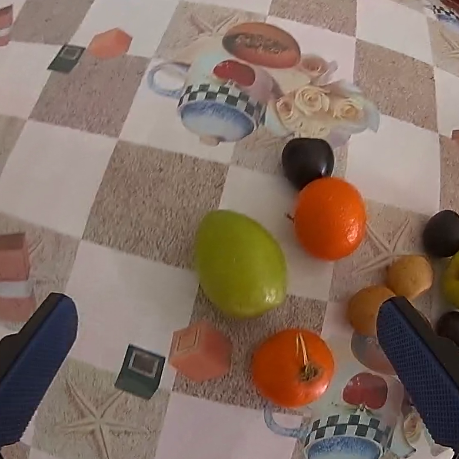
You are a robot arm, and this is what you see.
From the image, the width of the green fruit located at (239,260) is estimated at 3.9 centimetres.
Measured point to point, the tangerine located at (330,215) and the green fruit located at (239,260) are 4.5 centimetres apart.
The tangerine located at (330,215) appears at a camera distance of 15.6 centimetres.
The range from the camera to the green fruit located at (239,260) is 14.8 centimetres.
